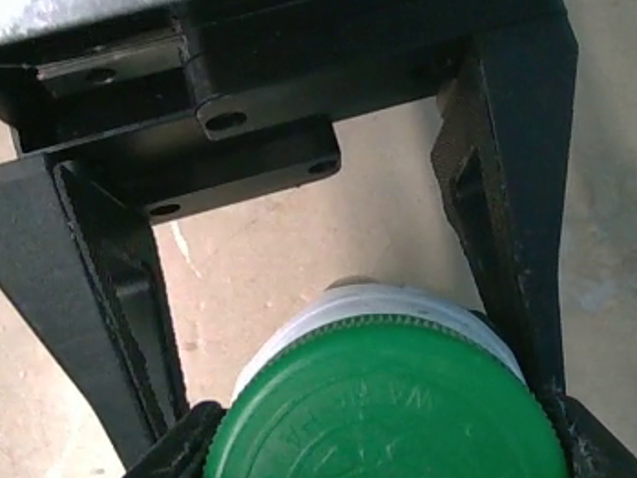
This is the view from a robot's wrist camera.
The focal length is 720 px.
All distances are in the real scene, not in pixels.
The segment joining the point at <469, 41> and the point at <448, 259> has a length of 6.5 in.
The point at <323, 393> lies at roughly 2.9 in from the camera.
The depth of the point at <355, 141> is 11.9 in.
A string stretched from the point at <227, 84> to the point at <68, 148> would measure 1.2 in.
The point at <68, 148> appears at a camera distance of 5.1 in.
